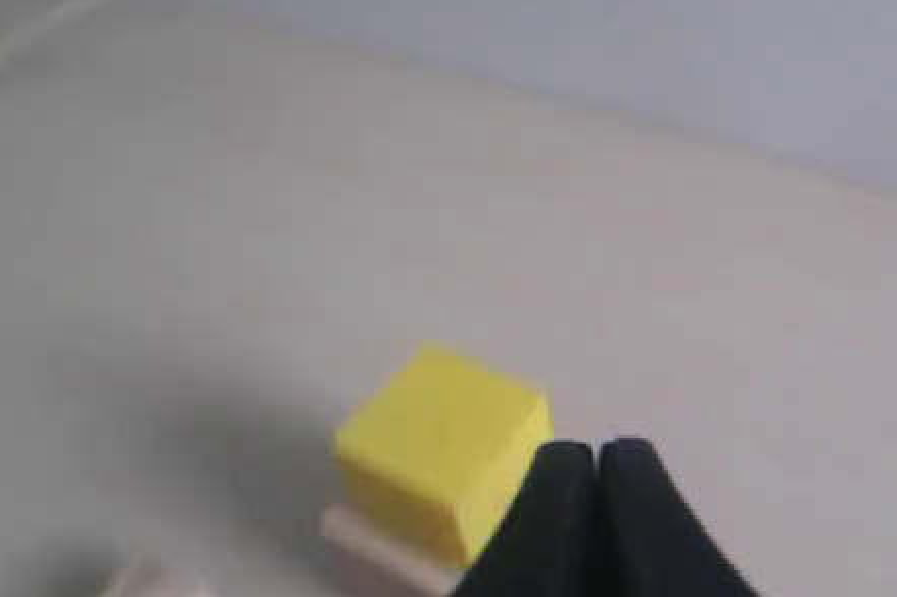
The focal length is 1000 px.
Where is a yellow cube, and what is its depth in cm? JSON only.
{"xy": [434, 456], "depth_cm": 36.8}
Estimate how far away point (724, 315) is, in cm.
59.6
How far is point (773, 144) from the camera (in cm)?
71.1
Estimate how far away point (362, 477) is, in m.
0.388
